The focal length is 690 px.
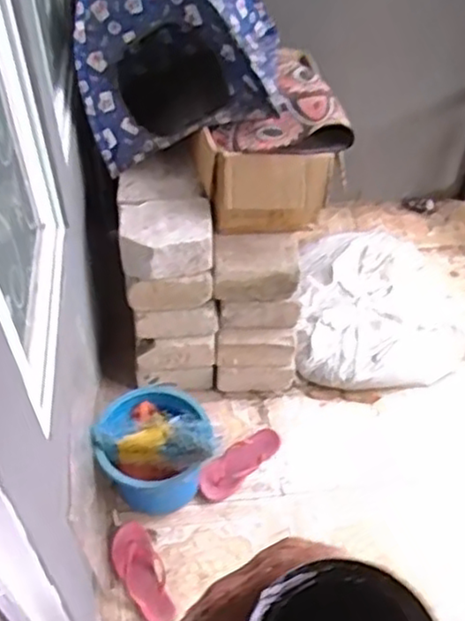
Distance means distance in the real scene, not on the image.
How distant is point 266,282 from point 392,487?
1.961 ft

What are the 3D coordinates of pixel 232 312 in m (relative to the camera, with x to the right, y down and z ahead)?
(-0.001, 0.007, 1.610)

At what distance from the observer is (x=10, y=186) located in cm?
102.1

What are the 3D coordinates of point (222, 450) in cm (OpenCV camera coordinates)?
(-2.4, 33.9, 164.4)

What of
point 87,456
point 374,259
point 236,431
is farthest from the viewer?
point 374,259

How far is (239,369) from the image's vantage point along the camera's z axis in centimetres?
171.1

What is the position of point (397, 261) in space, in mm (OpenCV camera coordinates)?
(455, -129, 1935)

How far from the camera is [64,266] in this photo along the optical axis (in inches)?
52.19

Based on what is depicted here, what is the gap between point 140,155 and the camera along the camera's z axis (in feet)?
5.212

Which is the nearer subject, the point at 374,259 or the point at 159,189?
the point at 159,189

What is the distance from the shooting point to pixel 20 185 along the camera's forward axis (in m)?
1.089

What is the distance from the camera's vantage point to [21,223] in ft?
3.513

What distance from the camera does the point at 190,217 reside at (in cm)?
152.1

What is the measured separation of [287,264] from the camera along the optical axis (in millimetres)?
1548

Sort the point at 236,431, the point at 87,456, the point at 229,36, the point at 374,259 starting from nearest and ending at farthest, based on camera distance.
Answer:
the point at 87,456 < the point at 229,36 < the point at 236,431 < the point at 374,259

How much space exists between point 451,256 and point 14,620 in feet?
5.576

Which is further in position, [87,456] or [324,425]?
[324,425]

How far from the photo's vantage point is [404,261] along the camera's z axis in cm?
193.3

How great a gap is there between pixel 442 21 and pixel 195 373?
119.8 centimetres

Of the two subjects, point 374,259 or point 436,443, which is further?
point 374,259

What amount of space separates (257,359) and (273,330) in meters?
0.091

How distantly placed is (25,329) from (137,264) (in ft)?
1.652

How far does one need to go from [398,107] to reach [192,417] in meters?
1.227
